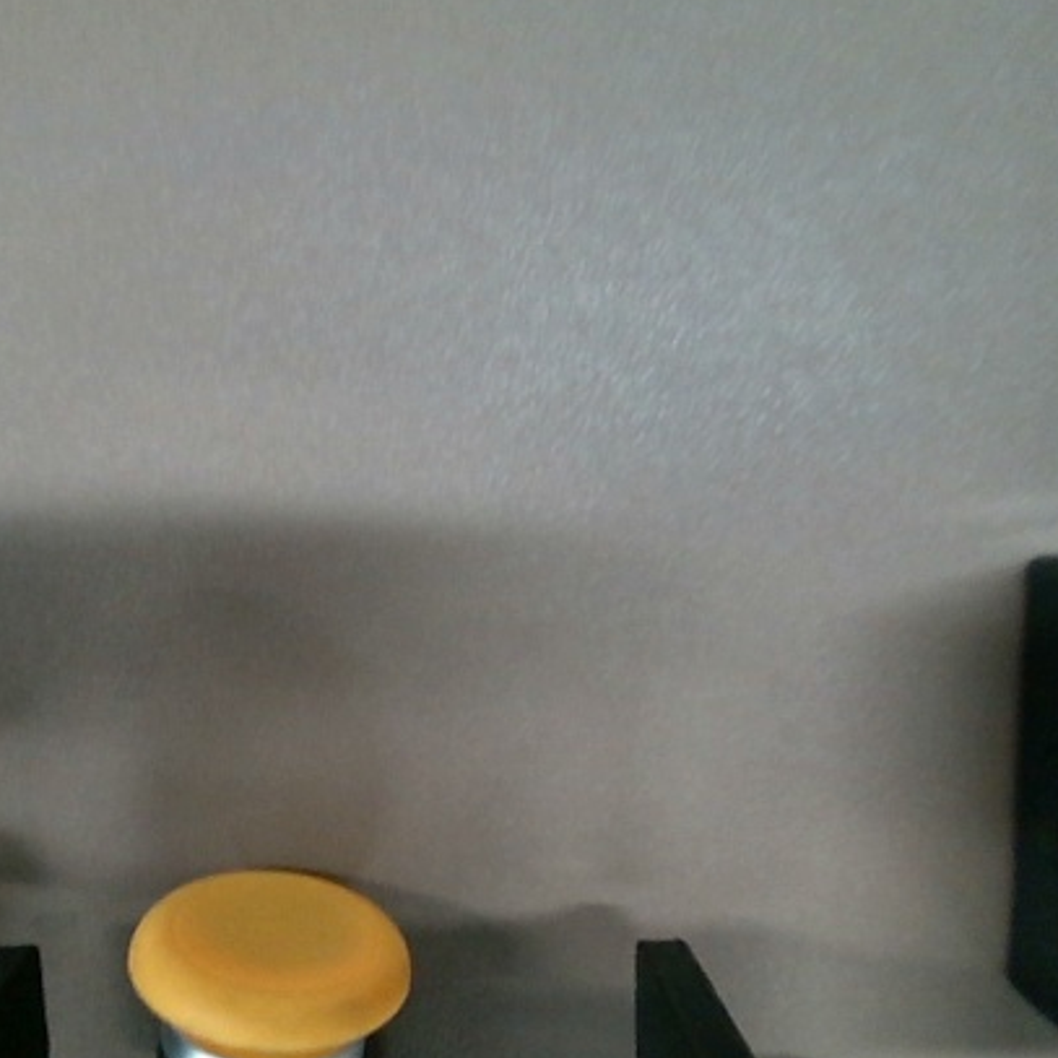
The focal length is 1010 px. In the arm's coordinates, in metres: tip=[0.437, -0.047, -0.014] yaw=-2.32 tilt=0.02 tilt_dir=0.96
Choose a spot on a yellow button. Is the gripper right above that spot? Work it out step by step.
Yellow button: pixel (276, 968)
Where the gripper would land: (339, 963)
Offset right in the picture: about -0.007 m
Offset up in the picture: about 0.014 m
Picture right, in the arm's axes = (cos(yaw), sin(yaw)) = (cos(-2.32), sin(-2.32)) = (-0.681, -0.732)
Picture up, in the arm's axes = (-sin(yaw), cos(yaw)) = (0.732, -0.681)
Move = offset right * picture right + offset up * picture up = -0.007 * (-0.681, -0.732) + 0.014 * (0.732, -0.681) = (0.015, -0.004) m
Goal = tip + move = (0.437, -0.047) + (0.015, -0.004) = (0.452, -0.051) m
Distance to move = sqrt(0.015^2 + (-0.004)^2) = 0.016 m
Lined up (within 0.02 m)? 0.016 < 0.02, so yes
